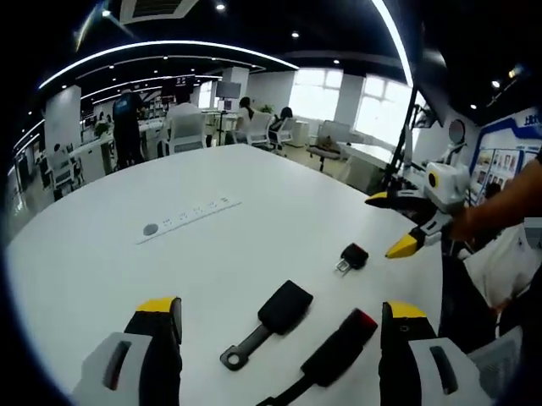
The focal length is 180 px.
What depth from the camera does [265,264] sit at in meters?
0.320

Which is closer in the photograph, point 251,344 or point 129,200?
point 251,344

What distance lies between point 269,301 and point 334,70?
587.6 cm

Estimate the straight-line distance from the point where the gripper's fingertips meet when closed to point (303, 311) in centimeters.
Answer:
13.7

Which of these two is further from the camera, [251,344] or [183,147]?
[183,147]

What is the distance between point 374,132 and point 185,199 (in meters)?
4.881

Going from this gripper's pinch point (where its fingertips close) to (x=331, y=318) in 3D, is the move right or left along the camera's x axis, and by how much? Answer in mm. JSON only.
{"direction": "right", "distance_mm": 79}

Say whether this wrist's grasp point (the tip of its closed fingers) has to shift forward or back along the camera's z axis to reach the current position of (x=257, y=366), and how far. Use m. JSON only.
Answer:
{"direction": "forward", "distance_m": 0.052}

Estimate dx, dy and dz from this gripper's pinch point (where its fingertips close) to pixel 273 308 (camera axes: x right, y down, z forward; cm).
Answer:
(-1.2, 6.6, 10.6)

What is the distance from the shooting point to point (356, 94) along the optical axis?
369.7 cm

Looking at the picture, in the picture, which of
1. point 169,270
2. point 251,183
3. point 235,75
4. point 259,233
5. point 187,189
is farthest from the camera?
point 235,75

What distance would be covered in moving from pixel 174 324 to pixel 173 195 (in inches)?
18.89

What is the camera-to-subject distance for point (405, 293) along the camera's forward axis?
290mm

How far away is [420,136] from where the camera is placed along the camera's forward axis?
10.033 feet

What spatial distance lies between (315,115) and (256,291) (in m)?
5.453

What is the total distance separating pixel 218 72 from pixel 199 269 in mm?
7561

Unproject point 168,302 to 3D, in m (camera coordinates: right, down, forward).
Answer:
(-0.065, 0.050, 0.082)

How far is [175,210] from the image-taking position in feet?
1.327

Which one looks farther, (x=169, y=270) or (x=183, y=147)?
(x=183, y=147)

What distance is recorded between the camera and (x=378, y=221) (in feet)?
1.746

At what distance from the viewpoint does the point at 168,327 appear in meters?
0.062

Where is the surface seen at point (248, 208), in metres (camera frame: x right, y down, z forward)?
(-0.081, -0.023, 0.466)

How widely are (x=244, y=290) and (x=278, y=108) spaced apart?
248.99 inches

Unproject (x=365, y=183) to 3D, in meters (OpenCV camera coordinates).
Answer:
(1.319, -0.526, 2.486)

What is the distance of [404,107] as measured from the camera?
311.5cm

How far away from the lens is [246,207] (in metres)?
0.466

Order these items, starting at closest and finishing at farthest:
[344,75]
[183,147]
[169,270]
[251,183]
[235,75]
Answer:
[169,270] < [251,183] < [183,147] < [344,75] < [235,75]
